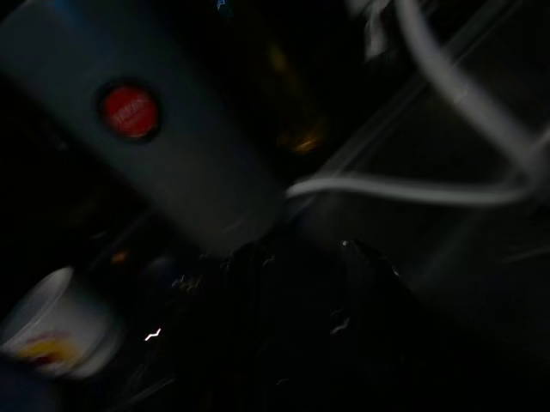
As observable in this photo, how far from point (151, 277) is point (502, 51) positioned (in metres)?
0.485

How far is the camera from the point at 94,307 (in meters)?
0.335

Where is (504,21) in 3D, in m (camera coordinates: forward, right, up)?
(0.427, 0.270, 0.221)

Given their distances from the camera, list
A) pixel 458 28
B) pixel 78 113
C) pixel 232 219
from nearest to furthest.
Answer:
pixel 78 113 < pixel 232 219 < pixel 458 28

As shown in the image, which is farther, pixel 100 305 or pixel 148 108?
pixel 100 305

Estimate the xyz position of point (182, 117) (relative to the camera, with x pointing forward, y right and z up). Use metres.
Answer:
(0.267, -0.076, 0.066)

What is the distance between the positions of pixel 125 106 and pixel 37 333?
205 mm

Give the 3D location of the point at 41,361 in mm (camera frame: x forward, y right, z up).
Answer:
(296, -207, -138)

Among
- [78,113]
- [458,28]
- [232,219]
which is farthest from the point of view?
[458,28]

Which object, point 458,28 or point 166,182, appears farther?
point 458,28

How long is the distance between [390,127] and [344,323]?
0.978ft

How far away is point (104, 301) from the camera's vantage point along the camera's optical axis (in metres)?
0.356

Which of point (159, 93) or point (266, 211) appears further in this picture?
point (266, 211)

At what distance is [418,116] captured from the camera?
39.9 cm

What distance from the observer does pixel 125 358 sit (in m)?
0.308

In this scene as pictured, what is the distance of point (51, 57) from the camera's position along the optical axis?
0.718ft

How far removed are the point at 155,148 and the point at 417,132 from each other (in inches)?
11.25

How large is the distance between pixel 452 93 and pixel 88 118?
0.250m

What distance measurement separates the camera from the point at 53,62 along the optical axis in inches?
8.66

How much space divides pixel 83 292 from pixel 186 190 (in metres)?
0.157

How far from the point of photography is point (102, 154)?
0.251m

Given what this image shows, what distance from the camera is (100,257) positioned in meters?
0.392

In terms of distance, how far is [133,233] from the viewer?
15.88 inches
